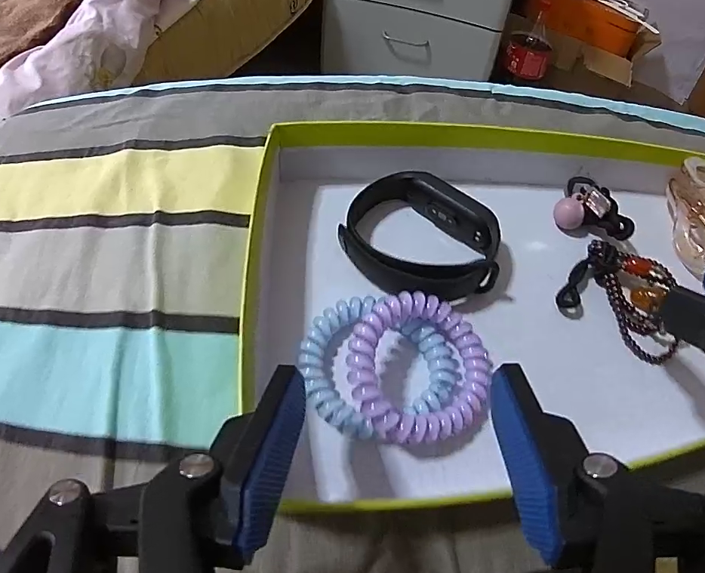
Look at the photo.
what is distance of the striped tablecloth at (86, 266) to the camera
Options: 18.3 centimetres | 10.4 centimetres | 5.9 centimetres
18.3 centimetres
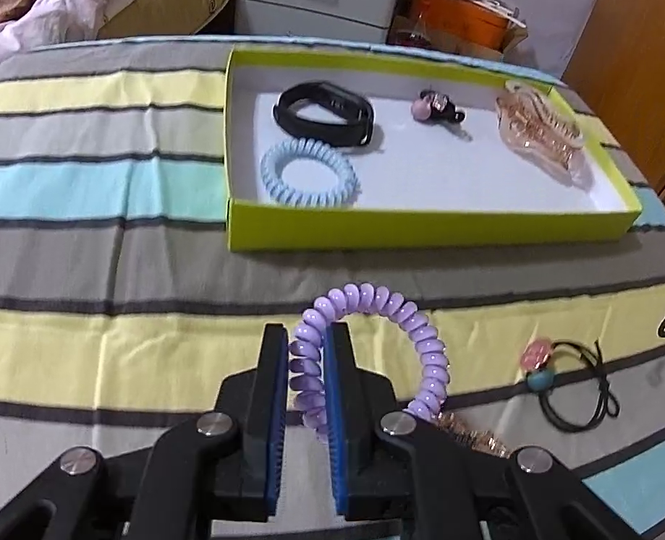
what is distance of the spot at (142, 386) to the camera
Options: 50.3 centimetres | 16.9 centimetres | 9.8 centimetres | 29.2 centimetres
16.9 centimetres
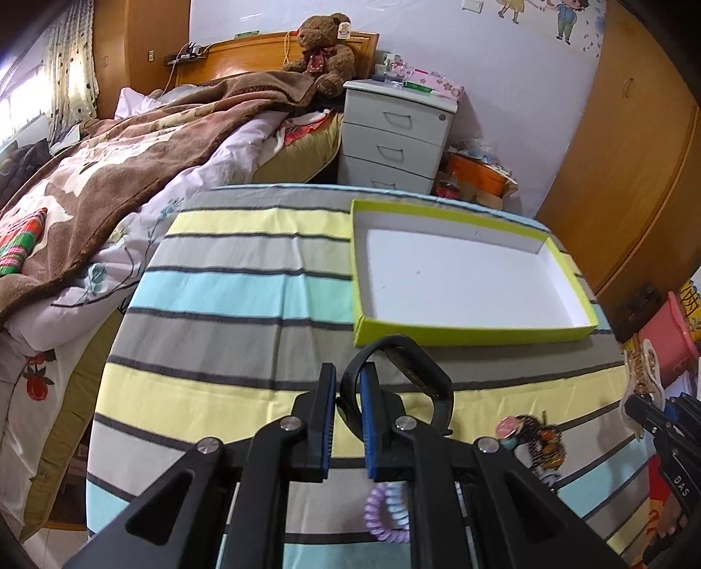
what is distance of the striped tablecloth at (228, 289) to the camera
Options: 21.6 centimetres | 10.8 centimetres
21.6 centimetres
